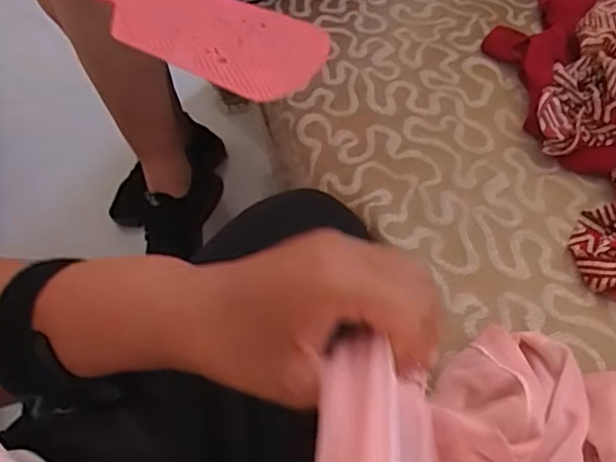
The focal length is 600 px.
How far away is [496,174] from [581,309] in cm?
16.2

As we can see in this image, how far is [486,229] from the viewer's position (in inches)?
20.85

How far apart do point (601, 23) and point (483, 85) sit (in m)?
0.141

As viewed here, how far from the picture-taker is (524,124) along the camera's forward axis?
589 mm

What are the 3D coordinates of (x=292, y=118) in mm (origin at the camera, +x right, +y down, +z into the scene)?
(-11, -127, 712)

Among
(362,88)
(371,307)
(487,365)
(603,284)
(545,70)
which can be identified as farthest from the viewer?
(362,88)

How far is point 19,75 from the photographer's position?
1.519 m

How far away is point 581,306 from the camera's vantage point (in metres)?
0.467

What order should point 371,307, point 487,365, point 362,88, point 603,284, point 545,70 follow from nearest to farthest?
1. point 371,307
2. point 487,365
3. point 603,284
4. point 545,70
5. point 362,88

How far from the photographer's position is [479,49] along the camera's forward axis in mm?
684

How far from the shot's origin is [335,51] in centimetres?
72.8

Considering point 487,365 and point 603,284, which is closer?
point 487,365

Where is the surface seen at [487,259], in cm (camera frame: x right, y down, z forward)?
(16.0, 2.5, 51.1)

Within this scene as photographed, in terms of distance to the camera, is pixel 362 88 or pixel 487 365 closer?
pixel 487 365

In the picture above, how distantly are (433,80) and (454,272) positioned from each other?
253 millimetres

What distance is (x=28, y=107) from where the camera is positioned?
1588 mm

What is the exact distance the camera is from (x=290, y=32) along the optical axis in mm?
531

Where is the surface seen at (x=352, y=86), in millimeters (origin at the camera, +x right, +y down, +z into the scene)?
(56, -162, 692)

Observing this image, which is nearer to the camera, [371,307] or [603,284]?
[371,307]

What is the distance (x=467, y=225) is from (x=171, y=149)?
0.567m

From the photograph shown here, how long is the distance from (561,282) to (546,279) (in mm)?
14

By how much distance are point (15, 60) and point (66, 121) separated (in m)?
0.171

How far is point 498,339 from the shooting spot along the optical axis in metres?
0.423
